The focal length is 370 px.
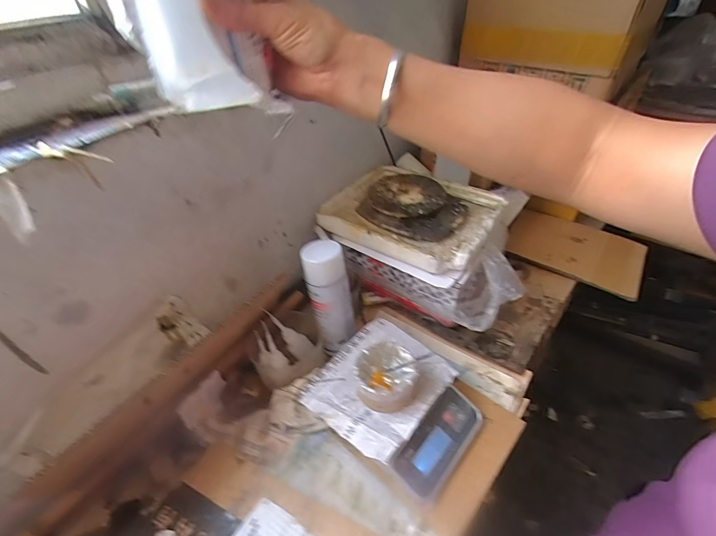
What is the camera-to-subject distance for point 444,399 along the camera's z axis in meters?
0.54

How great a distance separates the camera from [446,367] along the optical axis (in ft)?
1.81

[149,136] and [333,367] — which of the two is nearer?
[149,136]

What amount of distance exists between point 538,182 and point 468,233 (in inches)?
12.61

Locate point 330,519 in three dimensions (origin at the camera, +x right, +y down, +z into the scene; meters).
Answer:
(-0.033, 0.304, 0.449)

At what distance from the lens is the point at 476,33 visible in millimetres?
829

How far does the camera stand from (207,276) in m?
0.56

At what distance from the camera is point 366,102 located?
1.002 feet

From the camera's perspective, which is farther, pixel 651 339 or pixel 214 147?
pixel 651 339

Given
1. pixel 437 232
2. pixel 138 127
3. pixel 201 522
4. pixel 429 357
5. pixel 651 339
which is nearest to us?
pixel 138 127

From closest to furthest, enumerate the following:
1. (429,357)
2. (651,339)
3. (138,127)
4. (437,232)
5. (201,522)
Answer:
1. (138,127)
2. (201,522)
3. (429,357)
4. (437,232)
5. (651,339)

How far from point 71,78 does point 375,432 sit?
55.3cm

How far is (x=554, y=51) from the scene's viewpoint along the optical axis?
32.82 inches

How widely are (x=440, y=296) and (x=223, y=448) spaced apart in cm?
39.8

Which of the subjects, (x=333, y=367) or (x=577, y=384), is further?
(x=577, y=384)

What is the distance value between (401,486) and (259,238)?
41.7 centimetres

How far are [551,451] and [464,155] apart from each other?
51.83 inches

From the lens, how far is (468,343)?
2.069 ft

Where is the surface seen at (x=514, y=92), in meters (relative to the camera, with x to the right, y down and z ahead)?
(0.126, -0.141, 0.298)

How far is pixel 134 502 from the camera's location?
49.0cm

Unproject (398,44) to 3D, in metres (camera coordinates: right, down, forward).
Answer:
(0.090, -0.499, 0.829)

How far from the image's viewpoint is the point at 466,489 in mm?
471

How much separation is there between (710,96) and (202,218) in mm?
1447
